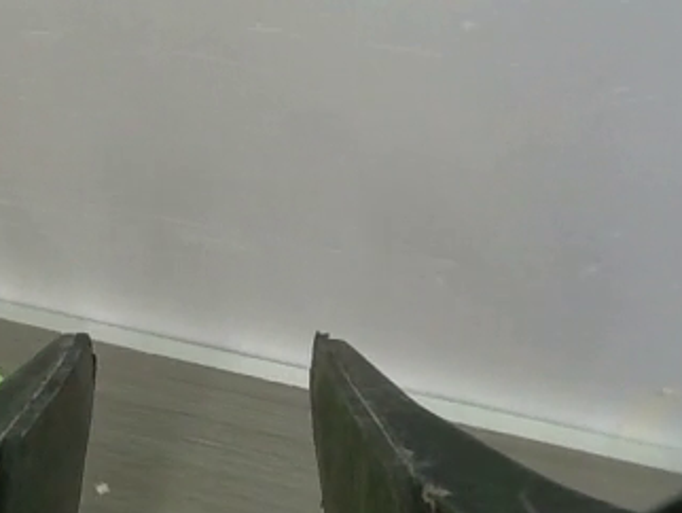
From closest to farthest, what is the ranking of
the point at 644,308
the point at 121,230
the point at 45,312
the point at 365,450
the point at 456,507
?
the point at 456,507 < the point at 365,450 < the point at 644,308 < the point at 121,230 < the point at 45,312

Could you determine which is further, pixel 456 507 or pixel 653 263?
pixel 653 263

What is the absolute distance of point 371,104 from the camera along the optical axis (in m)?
0.43

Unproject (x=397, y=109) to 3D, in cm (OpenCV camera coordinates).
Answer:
(2.7, -7.4, 42.9)

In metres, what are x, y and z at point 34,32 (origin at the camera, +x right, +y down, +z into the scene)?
(-0.167, -0.123, 0.435)

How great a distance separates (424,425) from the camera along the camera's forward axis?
0.337 ft

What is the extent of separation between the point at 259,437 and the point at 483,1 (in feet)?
0.93

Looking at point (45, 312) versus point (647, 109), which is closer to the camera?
point (647, 109)

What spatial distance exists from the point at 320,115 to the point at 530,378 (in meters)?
0.22

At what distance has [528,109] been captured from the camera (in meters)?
0.41

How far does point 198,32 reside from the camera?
419 mm

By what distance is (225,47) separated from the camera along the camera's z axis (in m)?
0.42

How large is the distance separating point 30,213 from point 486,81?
0.992 ft

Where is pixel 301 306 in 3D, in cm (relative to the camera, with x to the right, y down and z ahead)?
(-2.6, 3.2, 53.8)

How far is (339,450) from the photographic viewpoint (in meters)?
0.12

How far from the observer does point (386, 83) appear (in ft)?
1.38

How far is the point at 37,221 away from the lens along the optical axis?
0.53 m

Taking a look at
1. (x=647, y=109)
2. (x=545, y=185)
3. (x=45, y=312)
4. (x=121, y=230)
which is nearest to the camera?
(x=647, y=109)

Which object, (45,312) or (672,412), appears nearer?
(672,412)

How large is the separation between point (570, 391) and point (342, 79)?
251 millimetres

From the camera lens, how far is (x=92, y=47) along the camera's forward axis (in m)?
0.43

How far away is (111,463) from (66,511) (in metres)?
0.39

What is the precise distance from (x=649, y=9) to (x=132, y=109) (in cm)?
26.1
